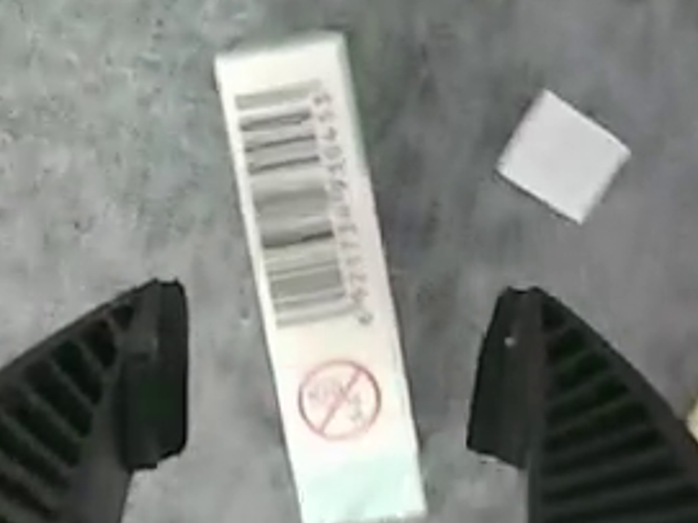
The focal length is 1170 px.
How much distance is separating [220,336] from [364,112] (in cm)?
3.6

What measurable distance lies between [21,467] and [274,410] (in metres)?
0.060

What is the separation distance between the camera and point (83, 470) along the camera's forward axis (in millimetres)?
107

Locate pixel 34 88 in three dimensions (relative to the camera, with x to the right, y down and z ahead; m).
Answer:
(-0.041, -0.022, 0.149)

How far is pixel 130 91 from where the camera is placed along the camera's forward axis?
150mm

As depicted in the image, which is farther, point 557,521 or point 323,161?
point 323,161

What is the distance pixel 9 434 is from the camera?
108 millimetres

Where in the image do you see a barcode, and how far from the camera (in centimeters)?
[312, 258], 14.0 centimeters

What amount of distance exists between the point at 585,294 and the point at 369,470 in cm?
3.8

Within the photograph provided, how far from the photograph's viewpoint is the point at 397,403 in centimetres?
14.4

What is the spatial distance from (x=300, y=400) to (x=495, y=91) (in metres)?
0.047

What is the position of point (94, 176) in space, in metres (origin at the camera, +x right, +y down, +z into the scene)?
(-0.034, -0.011, 0.153)

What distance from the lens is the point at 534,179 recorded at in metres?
0.155

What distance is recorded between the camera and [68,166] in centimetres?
15.2

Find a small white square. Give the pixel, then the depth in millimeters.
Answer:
(562, 155), 154 millimeters

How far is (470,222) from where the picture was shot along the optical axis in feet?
0.512

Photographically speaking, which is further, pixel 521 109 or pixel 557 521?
pixel 521 109

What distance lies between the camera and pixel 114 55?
0.149 metres
